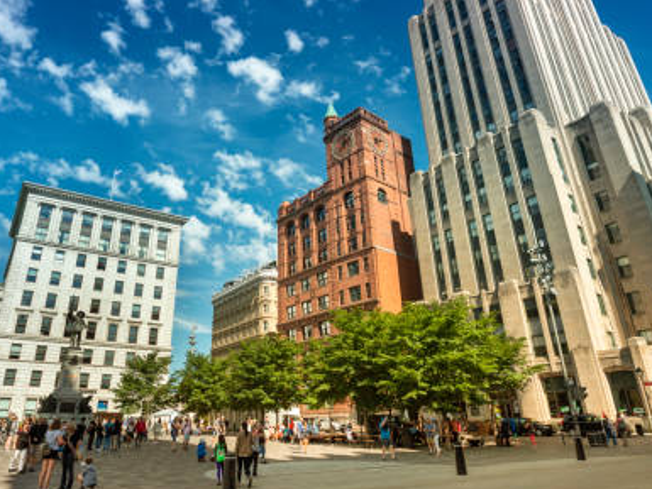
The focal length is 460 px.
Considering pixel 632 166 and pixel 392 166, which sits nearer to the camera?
pixel 632 166

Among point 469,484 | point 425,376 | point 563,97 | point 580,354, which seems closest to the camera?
point 469,484

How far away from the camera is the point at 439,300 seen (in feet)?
188

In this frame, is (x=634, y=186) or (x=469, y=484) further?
(x=634, y=186)

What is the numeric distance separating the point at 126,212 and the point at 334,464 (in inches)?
2470

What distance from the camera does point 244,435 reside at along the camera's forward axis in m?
13.9

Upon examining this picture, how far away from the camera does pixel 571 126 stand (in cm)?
5740

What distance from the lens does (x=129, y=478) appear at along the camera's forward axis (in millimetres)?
16543

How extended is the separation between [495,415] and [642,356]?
42.3 ft

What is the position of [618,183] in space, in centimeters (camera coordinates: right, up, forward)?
(3015, 661, 5081)

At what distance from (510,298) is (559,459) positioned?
93.9 ft

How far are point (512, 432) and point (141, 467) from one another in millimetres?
31557

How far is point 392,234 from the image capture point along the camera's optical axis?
6360 cm

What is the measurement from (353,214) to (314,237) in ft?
27.6

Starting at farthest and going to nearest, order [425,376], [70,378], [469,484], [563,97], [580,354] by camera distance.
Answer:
[563,97] → [580,354] → [425,376] → [70,378] → [469,484]

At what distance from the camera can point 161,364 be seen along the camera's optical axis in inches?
2201

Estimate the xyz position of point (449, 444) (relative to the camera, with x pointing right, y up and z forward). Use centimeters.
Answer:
(783, -1284, 3212)

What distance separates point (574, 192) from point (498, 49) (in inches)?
1046

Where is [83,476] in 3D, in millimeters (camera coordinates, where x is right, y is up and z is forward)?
(-6556, -6196, 12359)

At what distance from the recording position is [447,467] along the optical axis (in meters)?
19.7

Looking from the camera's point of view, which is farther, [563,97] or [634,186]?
[563,97]

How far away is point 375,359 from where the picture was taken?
3000 centimetres

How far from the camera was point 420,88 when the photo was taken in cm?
7555
